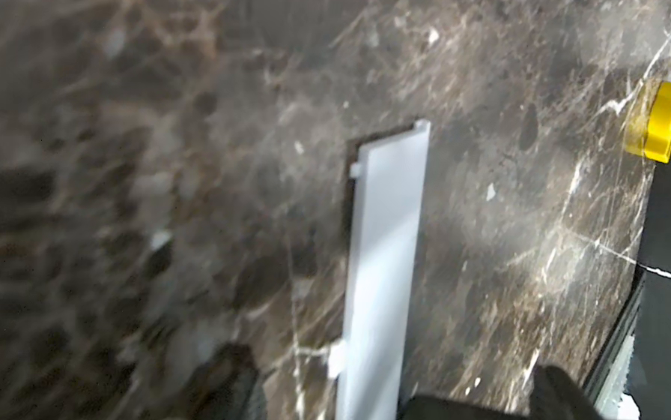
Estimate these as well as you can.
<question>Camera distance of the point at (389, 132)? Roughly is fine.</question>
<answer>114 millimetres</answer>
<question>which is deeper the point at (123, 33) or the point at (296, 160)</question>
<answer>The point at (296, 160)</answer>
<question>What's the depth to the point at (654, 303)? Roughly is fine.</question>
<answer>540 millimetres</answer>
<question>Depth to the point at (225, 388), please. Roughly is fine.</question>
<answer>98 millimetres</answer>
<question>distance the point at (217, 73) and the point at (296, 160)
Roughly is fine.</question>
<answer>24 millimetres</answer>
